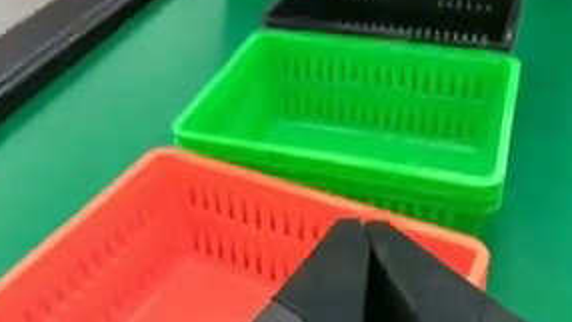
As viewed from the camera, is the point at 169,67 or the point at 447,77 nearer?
the point at 447,77

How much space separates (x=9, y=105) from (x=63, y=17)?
2.192 metres

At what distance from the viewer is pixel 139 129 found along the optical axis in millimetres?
434

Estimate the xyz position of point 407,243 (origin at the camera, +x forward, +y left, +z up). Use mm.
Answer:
(95, -18, -12)

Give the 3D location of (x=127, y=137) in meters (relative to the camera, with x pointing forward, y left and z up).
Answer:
(0.428, 0.104, 0.016)

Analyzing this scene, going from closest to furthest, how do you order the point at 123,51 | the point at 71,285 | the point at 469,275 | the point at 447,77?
the point at 469,275, the point at 71,285, the point at 447,77, the point at 123,51

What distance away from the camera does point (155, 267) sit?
0.295 metres

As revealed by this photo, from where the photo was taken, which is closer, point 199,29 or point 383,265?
point 383,265

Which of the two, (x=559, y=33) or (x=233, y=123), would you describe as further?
(x=559, y=33)

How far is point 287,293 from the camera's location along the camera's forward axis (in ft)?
0.258

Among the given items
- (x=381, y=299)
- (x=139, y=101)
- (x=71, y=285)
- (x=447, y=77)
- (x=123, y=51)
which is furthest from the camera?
(x=123, y=51)

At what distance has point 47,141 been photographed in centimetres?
42.8

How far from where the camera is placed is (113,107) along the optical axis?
0.459 meters

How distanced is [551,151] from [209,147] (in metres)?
0.215

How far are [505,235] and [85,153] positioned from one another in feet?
0.849

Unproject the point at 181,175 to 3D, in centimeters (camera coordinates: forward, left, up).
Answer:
(28.8, 4.6, -0.6)

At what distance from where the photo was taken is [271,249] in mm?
281

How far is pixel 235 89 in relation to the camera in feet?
1.160

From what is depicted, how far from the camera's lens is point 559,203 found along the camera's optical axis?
348 mm

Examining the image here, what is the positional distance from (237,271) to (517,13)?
23.9cm

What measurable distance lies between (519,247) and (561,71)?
19.0 cm

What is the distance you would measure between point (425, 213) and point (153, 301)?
126 millimetres

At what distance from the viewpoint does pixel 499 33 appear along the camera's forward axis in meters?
0.442
